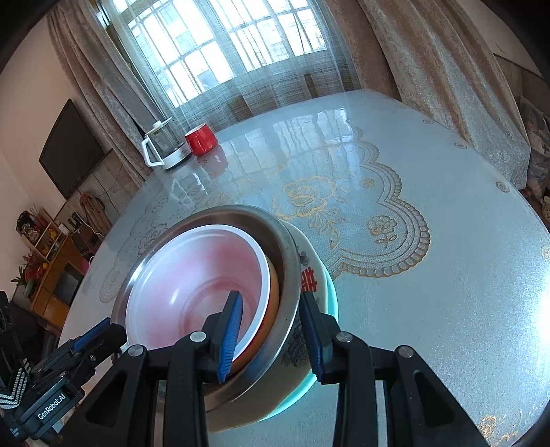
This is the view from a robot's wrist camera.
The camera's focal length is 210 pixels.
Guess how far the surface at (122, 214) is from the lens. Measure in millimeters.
Close to 612 millimeters.
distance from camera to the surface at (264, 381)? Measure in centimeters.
The depth is 9.8 centimeters.
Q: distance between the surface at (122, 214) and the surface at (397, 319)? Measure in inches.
It comes to 31.5 inches.
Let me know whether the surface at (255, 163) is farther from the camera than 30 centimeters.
yes
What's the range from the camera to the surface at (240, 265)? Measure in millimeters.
The camera is 153 millimeters from the surface at (240, 265).
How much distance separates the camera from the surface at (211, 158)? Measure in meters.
Around 0.552 meters.
